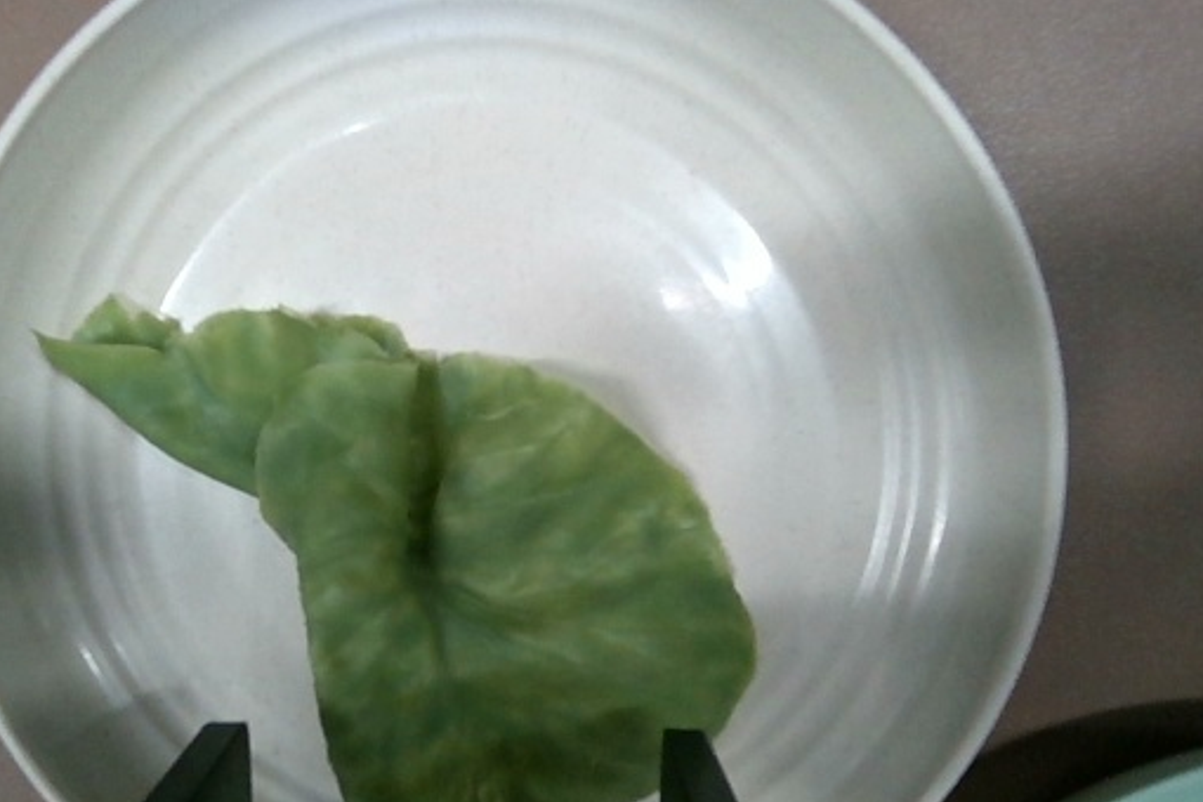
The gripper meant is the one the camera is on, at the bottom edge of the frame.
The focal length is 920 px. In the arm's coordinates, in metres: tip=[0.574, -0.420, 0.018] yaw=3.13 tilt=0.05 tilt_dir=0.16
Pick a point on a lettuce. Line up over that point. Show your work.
Lettuce: pixel (482, 623)
Where the gripper would land: (454, 790)
Offset right in the image ~ 0.005 m
Offset up in the image ~ 0.029 m
Image right, in the arm's axes = (cos(yaw), sin(yaw)) = (cos(3.13), sin(3.13)) = (-1.000, 0.012)
Image up, in the arm's axes = (-sin(yaw), cos(yaw)) = (-0.012, -1.000)
Move = offset right * image right + offset up * image up = 0.005 * (-1.000, 0.012) + 0.029 * (-0.012, -1.000) = (-0.005, -0.029) m
Target = tip + move = (0.574, -0.420) + (-0.005, -0.029) = (0.569, -0.449) m
Length of the move = sqrt((-0.005)**2 + (-0.029)**2) = 0.029 m
Lined up already (within 0.02 m)? 0.029 >= 0.02, so no
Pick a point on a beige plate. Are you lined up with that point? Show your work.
Beige plate: pixel (529, 128)
Where the gripper would land: (454, 790)
Offset right in the image ~ 0.015 m
Offset up in the image ~ 0.119 m
Image right, in the arm's axes = (cos(yaw), sin(yaw)) = (cos(3.13), sin(3.13)) = (-1.000, 0.012)
Image up, in the arm's axes = (-sin(yaw), cos(yaw)) = (-0.012, -1.000)
Move = offset right * image right + offset up * image up = 0.015 * (-1.000, 0.012) + 0.119 * (-0.012, -1.000) = (-0.016, -0.119) m
Target = tip + move = (0.574, -0.420) + (-0.016, -0.119) = (0.558, -0.539) m
Length of the move = sqrt((-0.016)**2 + (-0.119)**2) = 0.120 m
Lined up (within 0.02 m)? 0.120 >= 0.02, so no
